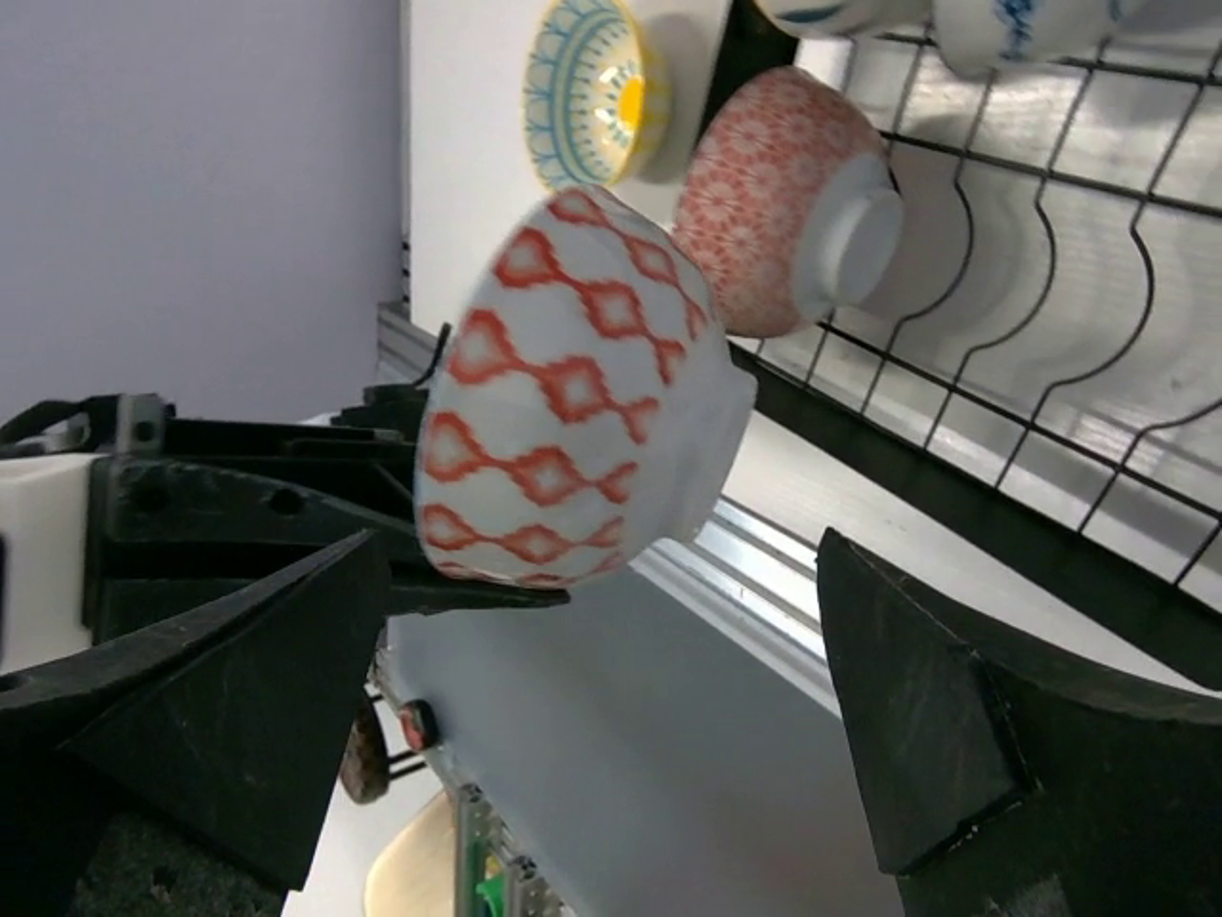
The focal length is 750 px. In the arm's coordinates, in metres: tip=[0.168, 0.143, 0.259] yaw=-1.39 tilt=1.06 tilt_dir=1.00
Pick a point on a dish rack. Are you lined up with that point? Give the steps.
Dish rack: at (1024, 381)
Where the gripper would land if lowered straight down: (1112, 412)
Error right in the image ≈ -0.034 m
Error up in the image ≈ 0.008 m
Image right, in the arm's axes = (cos(yaw), sin(yaw)) = (cos(-1.39), sin(-1.39)) = (0.180, -0.984)
Image up, in the arm's axes = (-sin(yaw), cos(yaw)) = (0.984, 0.180)
Move = error right · image right + error up · image up = -0.034 · (0.180, -0.984) + 0.008 · (0.984, 0.180) = (0.002, 0.035) m
New position = tip + move = (0.168, 0.143) + (0.002, 0.035) = (0.170, 0.178) m
Distance to move = √(0.002² + 0.035²) = 0.035 m
Lined up (within 0.02 m)? 0.035 ≥ 0.02, so no
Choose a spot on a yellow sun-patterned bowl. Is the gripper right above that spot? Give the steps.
Yellow sun-patterned bowl: at (596, 86)
Where the gripper would land if lowered straight down: (1112, 412)
Error right in the image ≈ -0.321 m
Error up in the image ≈ 0.172 m
Image right, in the arm's axes = (cos(yaw), sin(yaw)) = (cos(-1.39), sin(-1.39)) = (0.180, -0.984)
Image up, in the arm's axes = (-sin(yaw), cos(yaw)) = (0.984, 0.180)
Move = error right · image right + error up · image up = -0.321 · (0.180, -0.984) + 0.172 · (0.984, 0.180) = (0.111, 0.347) m
New position = tip + move = (0.168, 0.143) + (0.111, 0.347) = (0.279, 0.490) m
Distance to move = √(0.111² + 0.347²) = 0.364 m
Lined up (within 0.02 m)? 0.364 ≥ 0.02, so no
